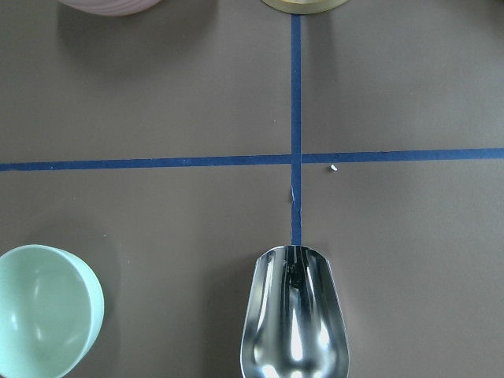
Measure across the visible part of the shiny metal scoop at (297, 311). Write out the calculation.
Real size ≈ 8.7 cm
Edge pixels: (247, 311), (340, 311)
Size in pixels = 340 − 247 = 93 px
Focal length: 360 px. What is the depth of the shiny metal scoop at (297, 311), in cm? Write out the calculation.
Distance from the camera = focal length × real size / size in pixels = 360 × 8.7 / 93 = 33.7 cm
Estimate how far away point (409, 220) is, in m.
0.355
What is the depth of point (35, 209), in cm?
42.9
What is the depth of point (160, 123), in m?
0.410
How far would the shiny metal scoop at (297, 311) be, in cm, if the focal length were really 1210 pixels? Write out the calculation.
Distance from the camera = focal length × real size / size in pixels = 1210 × 8.7 / 93 = 113.2 cm
